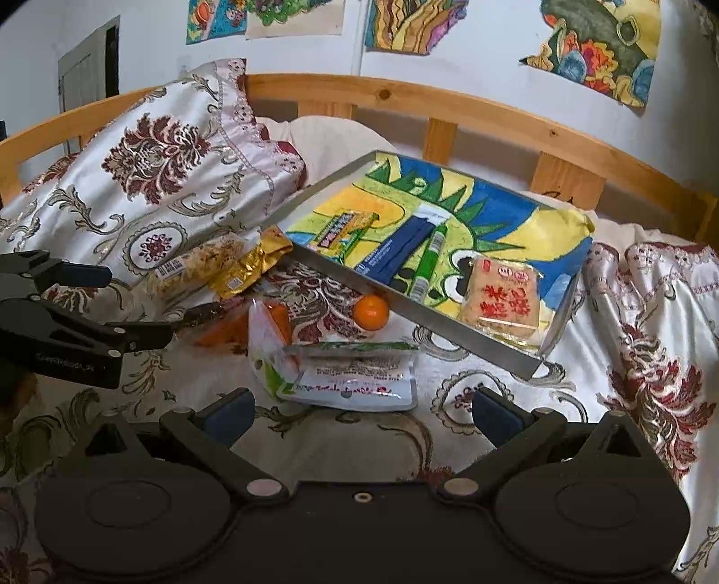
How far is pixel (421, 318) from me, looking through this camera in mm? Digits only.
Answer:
310
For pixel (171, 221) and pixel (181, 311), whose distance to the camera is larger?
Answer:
pixel (171, 221)
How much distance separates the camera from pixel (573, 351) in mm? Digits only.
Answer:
280
